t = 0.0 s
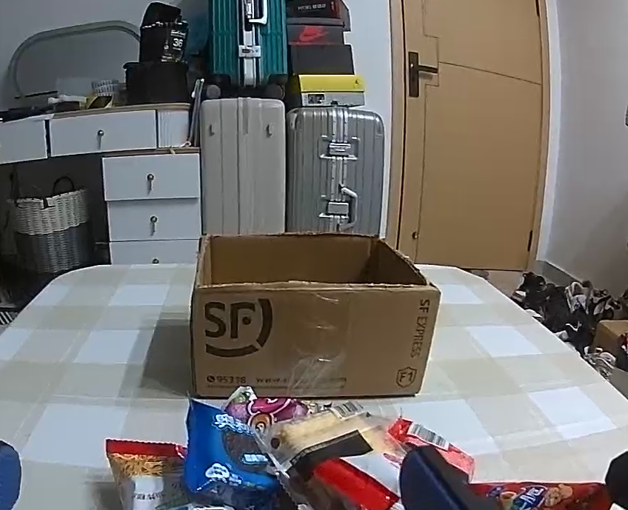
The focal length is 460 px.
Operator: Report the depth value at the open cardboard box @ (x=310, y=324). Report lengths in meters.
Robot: 0.356 meters
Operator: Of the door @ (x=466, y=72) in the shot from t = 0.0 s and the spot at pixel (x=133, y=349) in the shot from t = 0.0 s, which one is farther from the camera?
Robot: The door @ (x=466, y=72) in the shot from t = 0.0 s
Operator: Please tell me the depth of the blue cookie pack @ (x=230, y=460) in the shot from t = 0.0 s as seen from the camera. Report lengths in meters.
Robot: 0.216 meters
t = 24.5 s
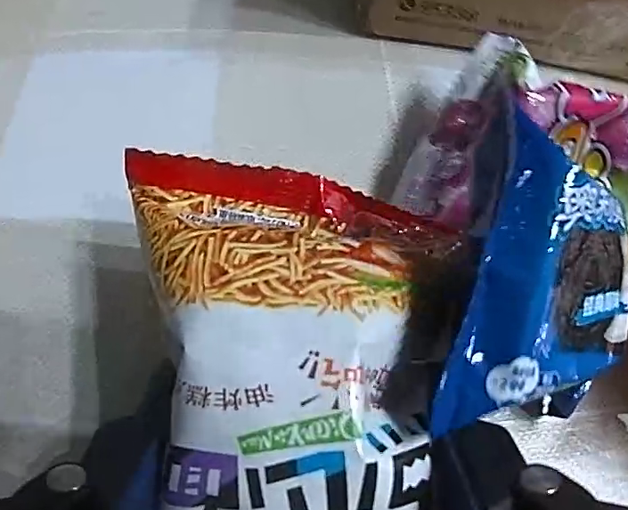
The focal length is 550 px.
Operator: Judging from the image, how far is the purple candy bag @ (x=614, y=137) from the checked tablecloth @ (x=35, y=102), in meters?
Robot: 0.205 meters
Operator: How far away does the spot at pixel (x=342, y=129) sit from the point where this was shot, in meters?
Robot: 0.190 meters
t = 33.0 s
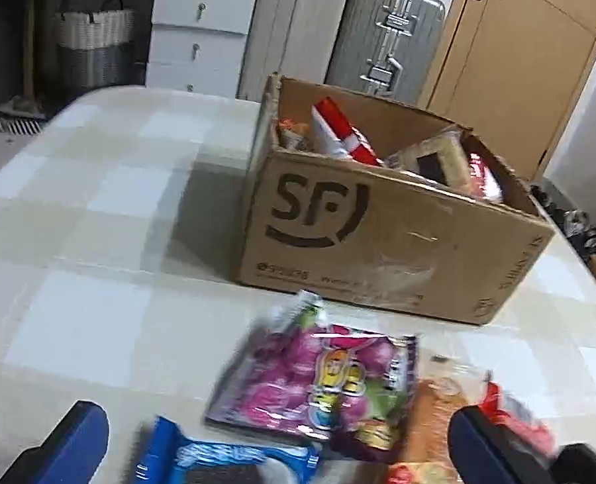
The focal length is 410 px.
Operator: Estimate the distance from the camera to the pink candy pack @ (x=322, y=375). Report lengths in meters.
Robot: 0.189 meters
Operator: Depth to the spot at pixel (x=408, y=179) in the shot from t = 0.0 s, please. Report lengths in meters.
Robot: 2.408 meters
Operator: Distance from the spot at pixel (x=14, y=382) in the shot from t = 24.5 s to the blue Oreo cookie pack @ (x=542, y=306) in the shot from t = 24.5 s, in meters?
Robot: 0.133 meters
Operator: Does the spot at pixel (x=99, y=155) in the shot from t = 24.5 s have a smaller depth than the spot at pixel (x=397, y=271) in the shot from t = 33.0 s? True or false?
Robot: True
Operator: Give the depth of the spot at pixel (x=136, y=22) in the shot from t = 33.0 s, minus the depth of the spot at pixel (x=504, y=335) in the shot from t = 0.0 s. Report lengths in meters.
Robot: 0.841 meters
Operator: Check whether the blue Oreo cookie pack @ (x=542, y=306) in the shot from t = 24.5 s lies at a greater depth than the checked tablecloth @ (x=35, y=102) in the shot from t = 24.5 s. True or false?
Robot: False
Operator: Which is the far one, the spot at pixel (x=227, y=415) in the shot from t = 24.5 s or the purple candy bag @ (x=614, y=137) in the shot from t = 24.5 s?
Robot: The purple candy bag @ (x=614, y=137) in the shot from t = 24.5 s
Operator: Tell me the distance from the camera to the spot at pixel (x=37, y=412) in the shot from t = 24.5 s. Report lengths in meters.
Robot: 0.131 meters
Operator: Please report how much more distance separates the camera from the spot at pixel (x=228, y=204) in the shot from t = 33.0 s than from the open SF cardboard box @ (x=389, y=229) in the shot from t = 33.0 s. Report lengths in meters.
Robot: 0.113 meters
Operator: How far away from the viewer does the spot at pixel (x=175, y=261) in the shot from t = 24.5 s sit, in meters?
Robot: 0.094 meters
